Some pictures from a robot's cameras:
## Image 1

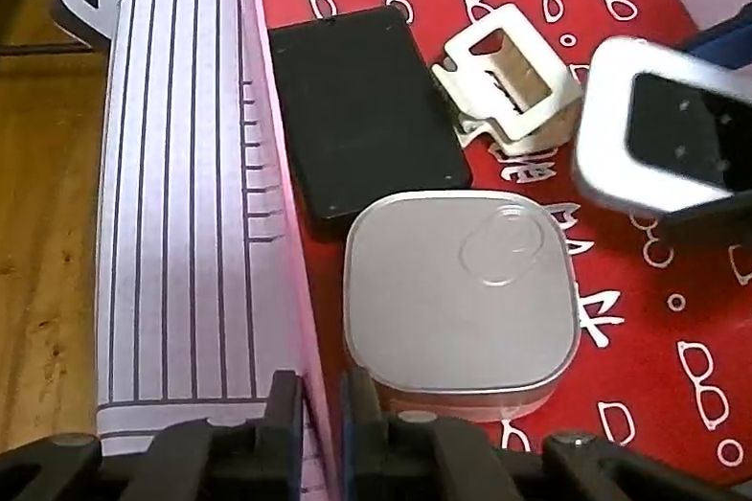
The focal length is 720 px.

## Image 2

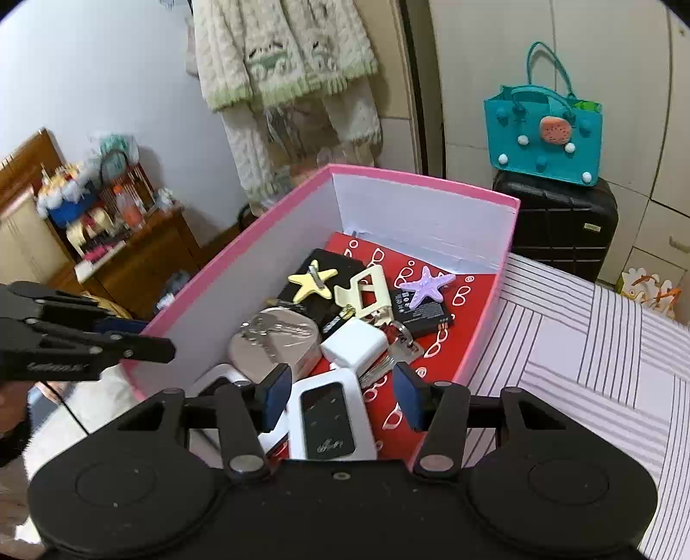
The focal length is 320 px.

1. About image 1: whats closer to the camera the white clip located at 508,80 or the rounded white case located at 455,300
rounded white case
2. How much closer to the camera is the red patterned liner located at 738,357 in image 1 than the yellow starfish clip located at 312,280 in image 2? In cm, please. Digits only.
9.5
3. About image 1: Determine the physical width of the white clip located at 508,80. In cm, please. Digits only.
5.9
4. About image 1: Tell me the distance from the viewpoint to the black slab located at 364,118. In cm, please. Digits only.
26.2
